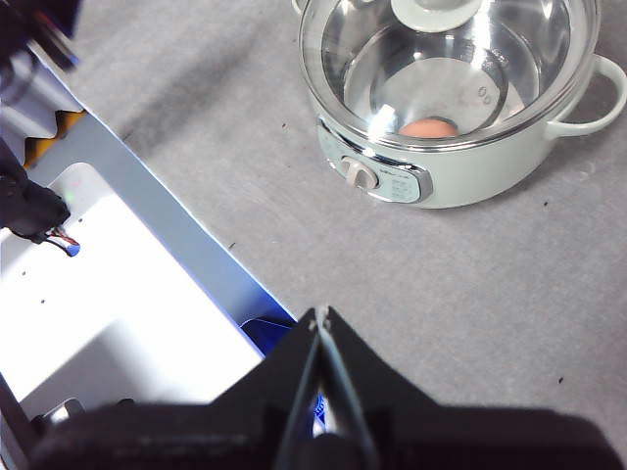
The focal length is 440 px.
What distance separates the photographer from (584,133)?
33.4cm

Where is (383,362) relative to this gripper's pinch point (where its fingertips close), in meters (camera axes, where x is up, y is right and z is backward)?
(-0.002, 0.014, 0.038)

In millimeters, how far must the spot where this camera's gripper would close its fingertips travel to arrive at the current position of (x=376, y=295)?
318

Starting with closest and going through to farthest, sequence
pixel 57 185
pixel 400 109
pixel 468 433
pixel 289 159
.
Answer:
pixel 468 433 → pixel 400 109 → pixel 289 159 → pixel 57 185

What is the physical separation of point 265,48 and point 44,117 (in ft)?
4.487

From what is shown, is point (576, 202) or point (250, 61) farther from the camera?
point (250, 61)

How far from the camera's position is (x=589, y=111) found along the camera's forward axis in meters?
0.458

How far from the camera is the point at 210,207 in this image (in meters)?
0.516

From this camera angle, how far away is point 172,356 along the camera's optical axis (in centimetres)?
45.7

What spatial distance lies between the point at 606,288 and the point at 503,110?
194 mm

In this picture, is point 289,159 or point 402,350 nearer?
point 402,350

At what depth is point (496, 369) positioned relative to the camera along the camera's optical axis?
401 mm

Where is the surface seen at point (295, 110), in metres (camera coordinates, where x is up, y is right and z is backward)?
(0.149, -0.031, -0.534)

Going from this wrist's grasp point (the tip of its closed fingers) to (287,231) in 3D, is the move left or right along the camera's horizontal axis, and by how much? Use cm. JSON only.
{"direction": "left", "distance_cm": 3.7}

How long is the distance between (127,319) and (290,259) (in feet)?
0.614

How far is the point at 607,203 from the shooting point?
1.398 feet

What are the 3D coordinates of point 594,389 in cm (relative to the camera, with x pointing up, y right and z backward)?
(-13.4, 23.4, -38.0)

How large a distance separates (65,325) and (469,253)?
1.451 feet

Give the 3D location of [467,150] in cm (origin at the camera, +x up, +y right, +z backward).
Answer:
(6.3, 11.1, -33.4)

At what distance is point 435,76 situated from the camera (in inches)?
18.71

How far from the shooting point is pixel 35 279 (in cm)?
52.3

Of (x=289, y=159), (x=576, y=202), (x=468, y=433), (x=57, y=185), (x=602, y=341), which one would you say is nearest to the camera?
(x=468, y=433)

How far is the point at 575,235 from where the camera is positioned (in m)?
0.423

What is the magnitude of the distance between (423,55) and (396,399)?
0.472m

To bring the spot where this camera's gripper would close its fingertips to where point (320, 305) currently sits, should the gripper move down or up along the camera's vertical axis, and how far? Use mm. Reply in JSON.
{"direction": "down", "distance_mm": 49}

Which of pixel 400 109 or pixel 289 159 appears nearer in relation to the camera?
pixel 400 109

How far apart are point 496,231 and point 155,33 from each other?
1.723 feet
